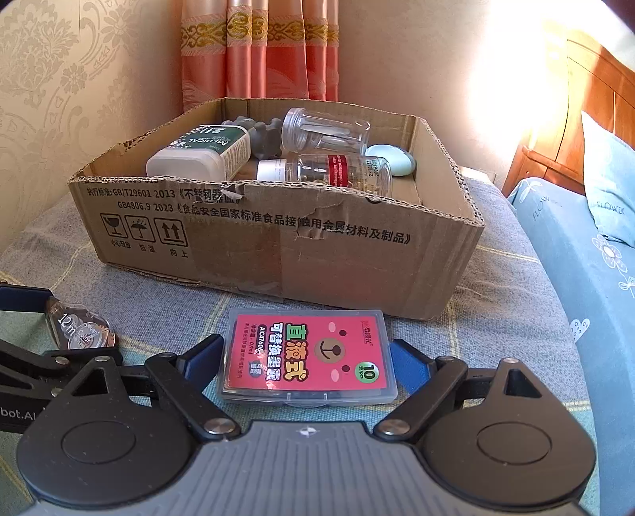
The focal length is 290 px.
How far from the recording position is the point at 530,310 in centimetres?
18.2

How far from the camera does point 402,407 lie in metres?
0.06

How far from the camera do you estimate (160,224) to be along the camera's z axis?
6.05 inches

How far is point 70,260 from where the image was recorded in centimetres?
19.8

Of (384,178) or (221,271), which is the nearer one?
(221,271)

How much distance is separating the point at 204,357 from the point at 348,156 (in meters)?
0.16

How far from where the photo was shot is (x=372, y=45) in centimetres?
74.8

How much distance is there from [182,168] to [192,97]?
0.39m

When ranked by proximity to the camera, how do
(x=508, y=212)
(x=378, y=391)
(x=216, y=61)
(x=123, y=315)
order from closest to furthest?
1. (x=378, y=391)
2. (x=123, y=315)
3. (x=508, y=212)
4. (x=216, y=61)

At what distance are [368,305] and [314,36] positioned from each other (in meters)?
0.70

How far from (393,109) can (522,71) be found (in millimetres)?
540

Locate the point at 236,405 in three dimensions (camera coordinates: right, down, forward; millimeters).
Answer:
(-32, 61, 122)

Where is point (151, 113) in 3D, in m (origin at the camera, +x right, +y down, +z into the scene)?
(-0.283, -0.288, 0.425)

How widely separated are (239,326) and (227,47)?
502 mm

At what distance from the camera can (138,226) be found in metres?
0.16

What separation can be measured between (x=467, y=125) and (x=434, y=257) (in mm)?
1036

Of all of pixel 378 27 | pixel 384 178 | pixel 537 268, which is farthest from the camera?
pixel 378 27

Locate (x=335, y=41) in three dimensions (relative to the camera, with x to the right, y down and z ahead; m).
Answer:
(0.088, -0.705, 0.695)

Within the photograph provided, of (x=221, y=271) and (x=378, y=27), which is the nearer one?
(x=221, y=271)

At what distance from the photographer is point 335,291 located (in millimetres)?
164

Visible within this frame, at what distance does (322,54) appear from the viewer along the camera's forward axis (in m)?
0.59

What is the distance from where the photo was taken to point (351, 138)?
300mm

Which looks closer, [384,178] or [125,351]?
[125,351]
